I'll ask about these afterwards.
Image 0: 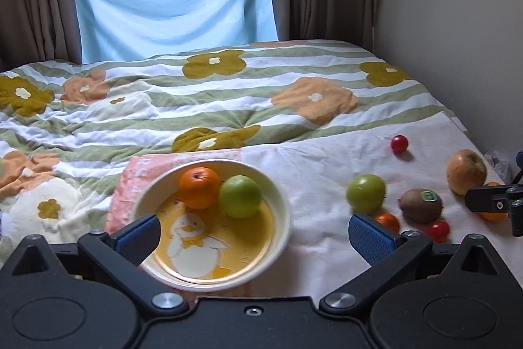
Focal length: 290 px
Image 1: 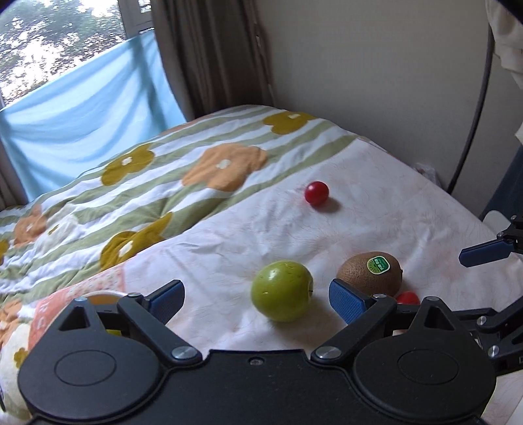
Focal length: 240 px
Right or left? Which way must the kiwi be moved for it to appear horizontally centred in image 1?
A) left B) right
A
